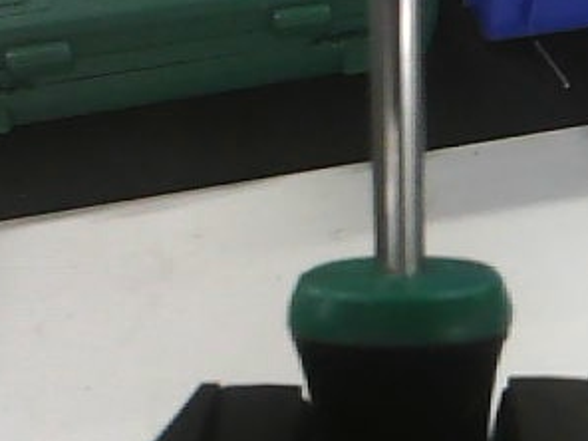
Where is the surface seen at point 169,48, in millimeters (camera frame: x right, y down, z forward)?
(-74, -103, 601)

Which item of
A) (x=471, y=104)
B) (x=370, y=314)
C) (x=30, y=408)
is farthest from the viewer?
(x=471, y=104)

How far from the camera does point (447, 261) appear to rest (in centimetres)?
10.6

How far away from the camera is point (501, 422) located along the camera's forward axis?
0.325ft

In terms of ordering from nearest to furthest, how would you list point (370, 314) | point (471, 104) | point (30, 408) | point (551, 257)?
1. point (370, 314)
2. point (30, 408)
3. point (551, 257)
4. point (471, 104)

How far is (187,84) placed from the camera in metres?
0.623

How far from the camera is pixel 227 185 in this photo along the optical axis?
2.107 feet

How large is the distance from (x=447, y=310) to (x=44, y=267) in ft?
1.751

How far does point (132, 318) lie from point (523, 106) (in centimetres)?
29.5

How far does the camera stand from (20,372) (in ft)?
1.819

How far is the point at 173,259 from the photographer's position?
23.78 inches

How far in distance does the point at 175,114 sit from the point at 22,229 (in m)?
0.115

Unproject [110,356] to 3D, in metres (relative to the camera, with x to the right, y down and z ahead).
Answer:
(-0.100, 0.075, 0.560)

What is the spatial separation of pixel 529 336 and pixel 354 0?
231mm

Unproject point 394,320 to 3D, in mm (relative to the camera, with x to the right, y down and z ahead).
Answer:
(10, 10, 94)

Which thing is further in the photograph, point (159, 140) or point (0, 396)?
point (159, 140)

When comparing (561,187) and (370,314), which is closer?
(370,314)

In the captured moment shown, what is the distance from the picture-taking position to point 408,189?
0.108m

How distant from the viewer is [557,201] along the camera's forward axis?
24.60 inches

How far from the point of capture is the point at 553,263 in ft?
1.945

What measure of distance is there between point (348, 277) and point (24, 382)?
0.481 meters

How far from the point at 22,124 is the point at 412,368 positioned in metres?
0.562

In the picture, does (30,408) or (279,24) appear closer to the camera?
(30,408)
